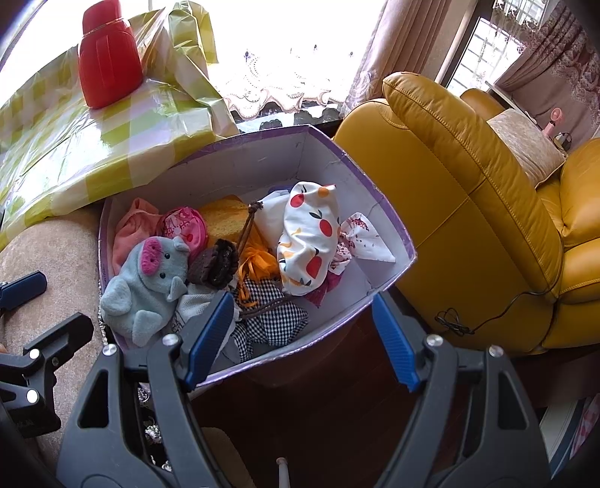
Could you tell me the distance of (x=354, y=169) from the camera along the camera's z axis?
11.16 inches

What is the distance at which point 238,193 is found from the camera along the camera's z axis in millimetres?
356

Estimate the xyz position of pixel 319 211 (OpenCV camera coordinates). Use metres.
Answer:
(0.015, -0.021, 0.219)

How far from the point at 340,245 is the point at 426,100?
13.19 inches

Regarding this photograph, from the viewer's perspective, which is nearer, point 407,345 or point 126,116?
point 407,345

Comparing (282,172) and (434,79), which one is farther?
(434,79)

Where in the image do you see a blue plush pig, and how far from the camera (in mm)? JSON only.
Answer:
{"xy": [150, 285], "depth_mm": 180}

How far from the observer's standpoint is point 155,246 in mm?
190

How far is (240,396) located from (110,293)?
0.633 meters

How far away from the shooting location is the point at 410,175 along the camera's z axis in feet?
1.502

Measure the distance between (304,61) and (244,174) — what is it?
0.841 m

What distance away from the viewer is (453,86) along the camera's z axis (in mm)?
1305

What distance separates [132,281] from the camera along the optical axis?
0.167 metres

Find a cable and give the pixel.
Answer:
(454,323)

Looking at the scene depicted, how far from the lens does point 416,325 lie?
0.083 metres

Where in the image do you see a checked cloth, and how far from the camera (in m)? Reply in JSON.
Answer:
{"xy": [270, 319], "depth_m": 0.229}

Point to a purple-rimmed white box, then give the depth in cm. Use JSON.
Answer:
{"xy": [390, 222], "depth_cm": 25.9}

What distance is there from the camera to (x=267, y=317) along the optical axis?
0.227 m

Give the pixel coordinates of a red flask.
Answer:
(109, 56)

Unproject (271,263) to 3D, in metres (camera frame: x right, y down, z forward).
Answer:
(-0.033, 0.031, 0.234)

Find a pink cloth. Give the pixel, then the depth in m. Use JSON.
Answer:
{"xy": [131, 229], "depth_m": 0.205}

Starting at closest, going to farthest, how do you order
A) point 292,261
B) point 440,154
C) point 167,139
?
point 292,261, point 167,139, point 440,154

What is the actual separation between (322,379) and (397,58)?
53.47 inches
